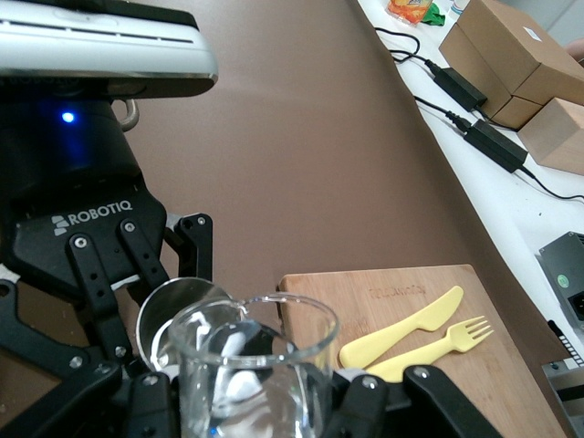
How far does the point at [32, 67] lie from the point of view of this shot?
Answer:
approx. 4.5 inches
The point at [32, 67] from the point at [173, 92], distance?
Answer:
approx. 2.1 inches
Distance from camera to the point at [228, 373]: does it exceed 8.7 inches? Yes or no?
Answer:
no
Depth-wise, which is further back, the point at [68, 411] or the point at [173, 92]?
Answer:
the point at [173, 92]
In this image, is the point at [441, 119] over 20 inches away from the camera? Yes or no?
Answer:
yes
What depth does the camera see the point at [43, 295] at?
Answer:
approx. 10.2 inches
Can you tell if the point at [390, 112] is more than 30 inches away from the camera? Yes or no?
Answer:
no
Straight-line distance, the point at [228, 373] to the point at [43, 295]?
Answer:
approx. 9.0 inches
